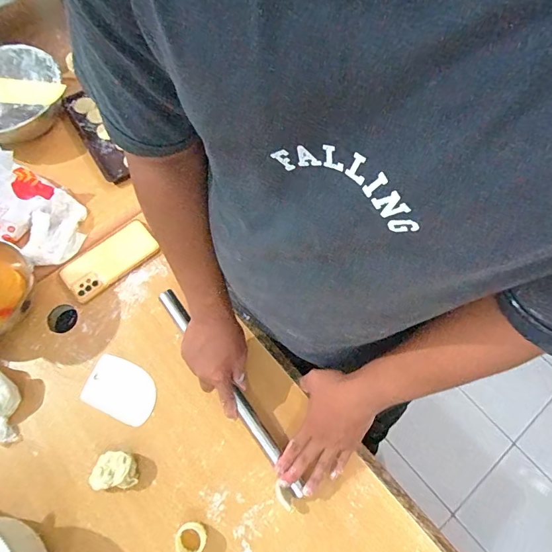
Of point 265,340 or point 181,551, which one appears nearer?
point 181,551

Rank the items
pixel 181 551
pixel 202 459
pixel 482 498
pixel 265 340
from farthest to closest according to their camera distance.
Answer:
pixel 482 498, pixel 265 340, pixel 202 459, pixel 181 551

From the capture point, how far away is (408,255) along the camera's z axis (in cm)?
25.0

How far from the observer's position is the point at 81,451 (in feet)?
2.006

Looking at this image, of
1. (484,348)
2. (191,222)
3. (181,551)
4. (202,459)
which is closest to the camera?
(484,348)

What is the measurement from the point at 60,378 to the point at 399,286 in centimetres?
57.6

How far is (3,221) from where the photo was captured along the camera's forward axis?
0.699 metres

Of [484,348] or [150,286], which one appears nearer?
[484,348]

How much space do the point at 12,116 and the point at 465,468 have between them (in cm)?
154.5

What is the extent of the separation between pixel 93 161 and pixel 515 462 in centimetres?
145.1

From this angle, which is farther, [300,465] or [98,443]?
[98,443]

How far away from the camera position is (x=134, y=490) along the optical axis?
23.04 inches

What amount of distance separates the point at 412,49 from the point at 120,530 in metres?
0.664

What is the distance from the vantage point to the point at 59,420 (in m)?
0.627

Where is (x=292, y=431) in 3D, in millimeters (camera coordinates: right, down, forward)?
(24, 233, 613)

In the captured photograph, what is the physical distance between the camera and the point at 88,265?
0.701m

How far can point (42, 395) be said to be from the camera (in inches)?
24.94

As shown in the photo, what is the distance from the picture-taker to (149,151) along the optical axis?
1.274 ft

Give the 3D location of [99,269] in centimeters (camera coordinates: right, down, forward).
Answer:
(-30.3, -1.2, 70.0)

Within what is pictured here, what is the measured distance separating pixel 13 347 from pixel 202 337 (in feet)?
1.141

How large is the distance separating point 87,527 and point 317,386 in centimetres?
38.1

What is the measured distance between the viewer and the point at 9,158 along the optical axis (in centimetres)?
71.0

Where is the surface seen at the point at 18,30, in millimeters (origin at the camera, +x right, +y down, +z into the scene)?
(-571, -546, 904)
